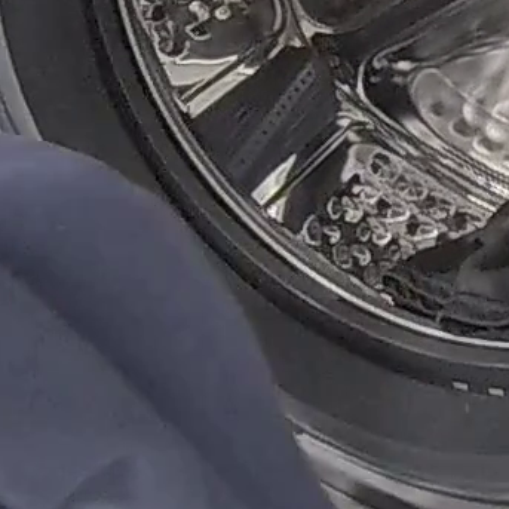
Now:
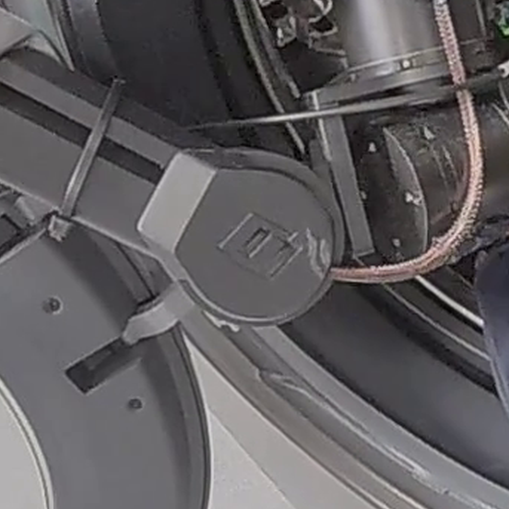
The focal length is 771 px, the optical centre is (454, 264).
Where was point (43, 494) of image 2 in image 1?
out of view
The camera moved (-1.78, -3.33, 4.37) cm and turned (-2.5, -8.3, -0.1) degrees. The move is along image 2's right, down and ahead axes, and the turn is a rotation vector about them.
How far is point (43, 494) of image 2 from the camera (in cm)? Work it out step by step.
In image 1: out of view, so can't triangulate
Depth by eye ≈ 36.8 cm
